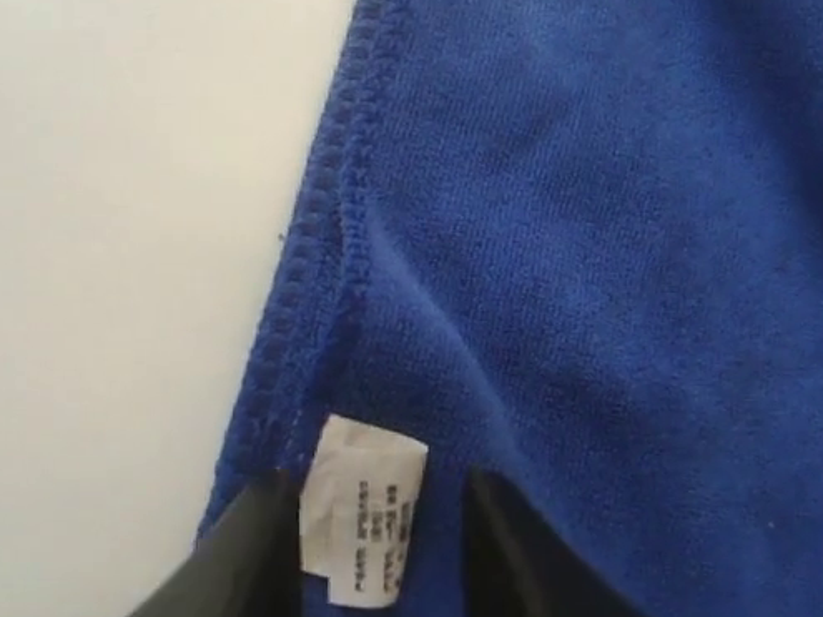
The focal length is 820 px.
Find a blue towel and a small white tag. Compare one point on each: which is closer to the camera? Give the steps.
Blue towel: pixel (596, 245), depth: about 15.1 cm
Small white tag: pixel (366, 473), depth: about 12.7 cm
Comparison: 12.7 < 15.1
Closer to the camera: small white tag
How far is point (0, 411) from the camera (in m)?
0.126
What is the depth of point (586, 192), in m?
0.152
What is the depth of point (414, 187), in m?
0.144
